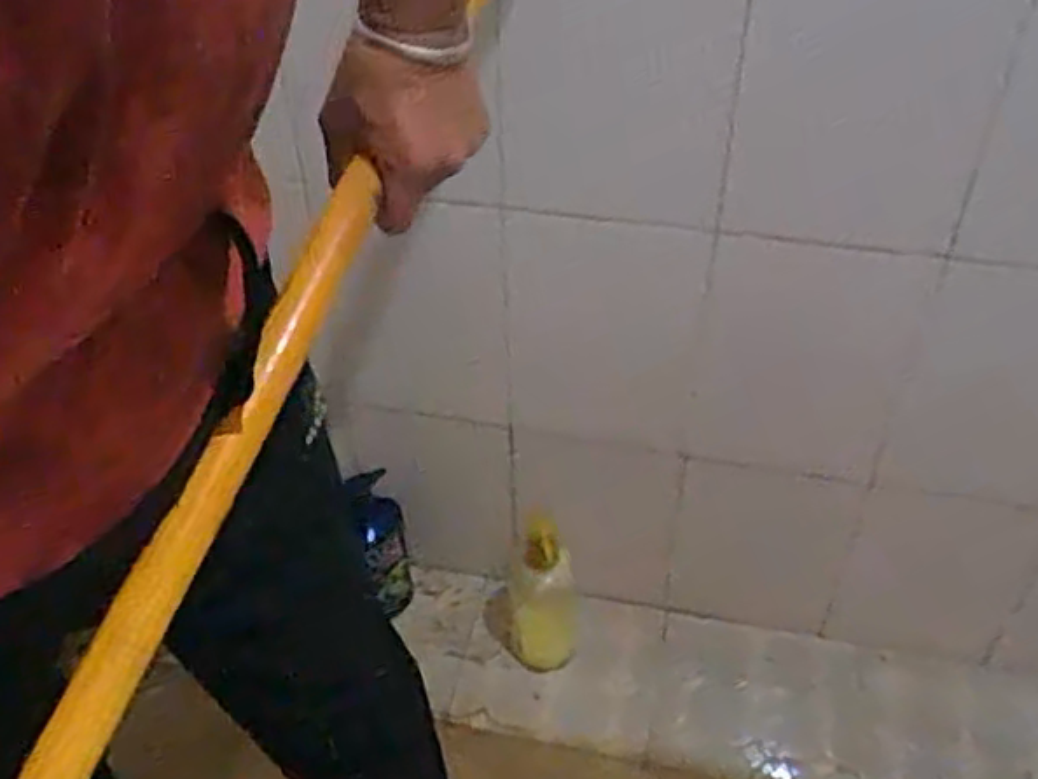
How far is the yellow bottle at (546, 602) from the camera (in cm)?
126.1
